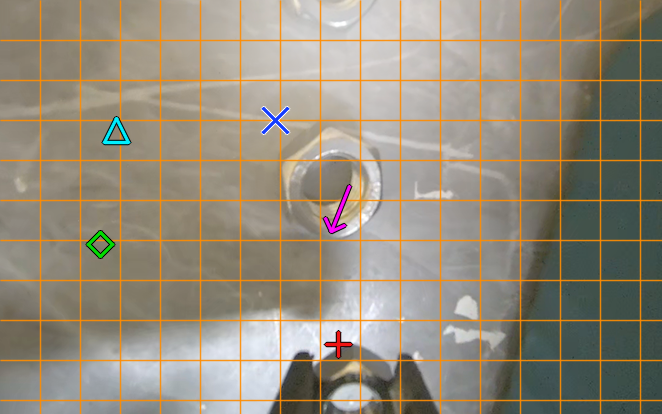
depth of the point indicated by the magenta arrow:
10.2 cm.
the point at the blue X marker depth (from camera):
10.0 cm.
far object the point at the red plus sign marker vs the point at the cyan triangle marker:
The point at the red plus sign marker.
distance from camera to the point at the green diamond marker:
9.9 cm.
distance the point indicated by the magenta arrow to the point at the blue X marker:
2.9 cm.
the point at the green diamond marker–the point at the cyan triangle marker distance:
2.6 cm.
